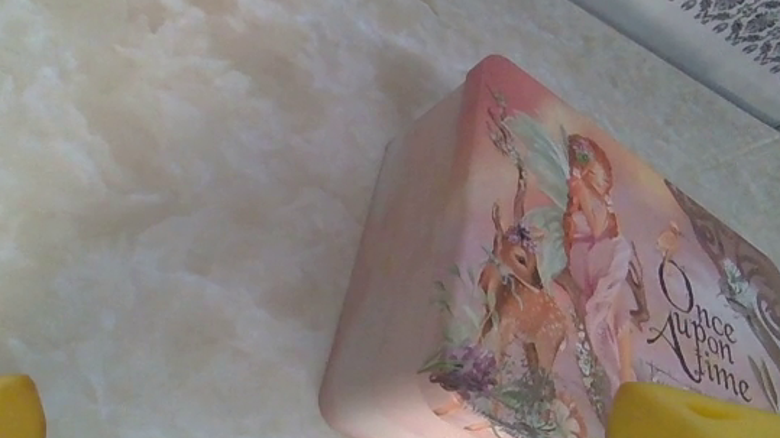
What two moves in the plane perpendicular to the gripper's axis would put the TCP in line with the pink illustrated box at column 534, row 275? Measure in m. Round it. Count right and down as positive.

(0.08, 0.05)

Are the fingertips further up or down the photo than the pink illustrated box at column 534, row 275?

down

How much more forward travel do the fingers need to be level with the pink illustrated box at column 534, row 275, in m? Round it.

0.12

